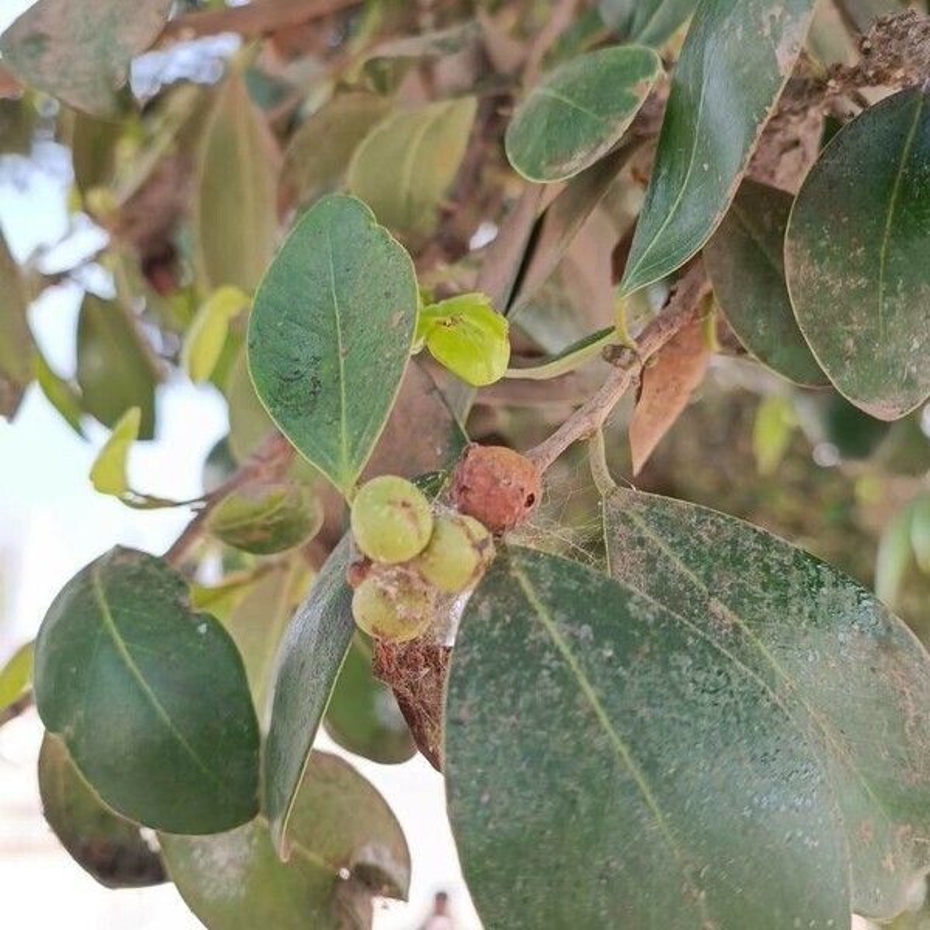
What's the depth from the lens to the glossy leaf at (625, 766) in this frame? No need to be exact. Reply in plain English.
About 0.20 metres.
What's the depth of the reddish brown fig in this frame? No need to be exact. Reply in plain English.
About 0.21 metres.
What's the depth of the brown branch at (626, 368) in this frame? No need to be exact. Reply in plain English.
About 0.24 metres.
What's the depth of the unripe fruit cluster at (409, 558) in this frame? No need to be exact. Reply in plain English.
About 0.20 metres.
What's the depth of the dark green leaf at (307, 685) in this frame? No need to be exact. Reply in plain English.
About 0.22 metres.
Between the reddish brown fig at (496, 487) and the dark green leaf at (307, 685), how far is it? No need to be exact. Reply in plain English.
Approximately 0.03 metres.
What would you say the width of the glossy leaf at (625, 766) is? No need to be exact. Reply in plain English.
About 0.04 metres.
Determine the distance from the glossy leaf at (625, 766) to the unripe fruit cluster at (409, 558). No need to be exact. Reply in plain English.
~0.03 metres
